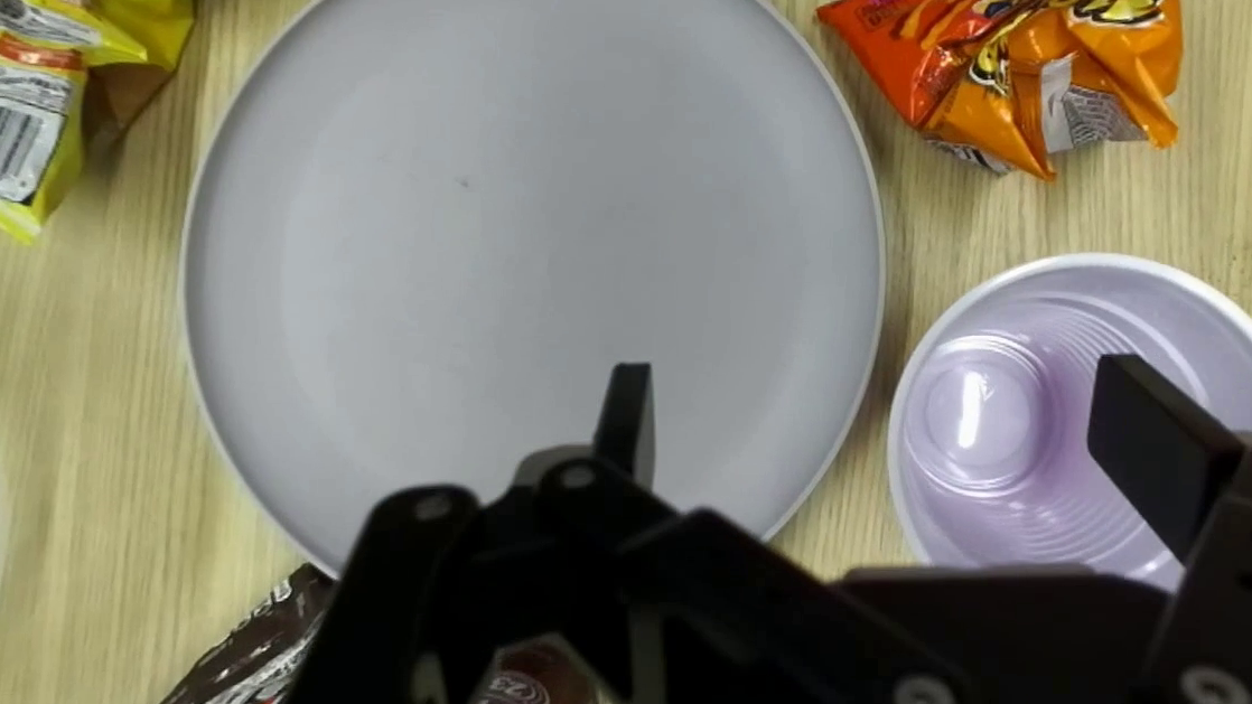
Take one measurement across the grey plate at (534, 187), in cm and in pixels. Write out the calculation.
Physical size ≈ 26.5 cm
Edge pixels: (181, 266), (880, 210)
Apparent size = √((880 − 181)² + (266 − 210)²) = 701 px
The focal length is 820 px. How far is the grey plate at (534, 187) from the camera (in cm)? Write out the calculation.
Distance from the camera = focal length × physical size ÷ apparent size = 820 × 26.5 ÷ 701 = 31.0 cm
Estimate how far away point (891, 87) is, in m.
0.279
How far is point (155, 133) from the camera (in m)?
0.335
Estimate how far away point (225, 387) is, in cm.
31.1
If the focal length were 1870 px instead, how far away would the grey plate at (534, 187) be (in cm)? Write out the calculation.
Distance from the camera = focal length × physical size ÷ apparent size = 1870 × 26.5 ÷ 701 = 70.7 cm
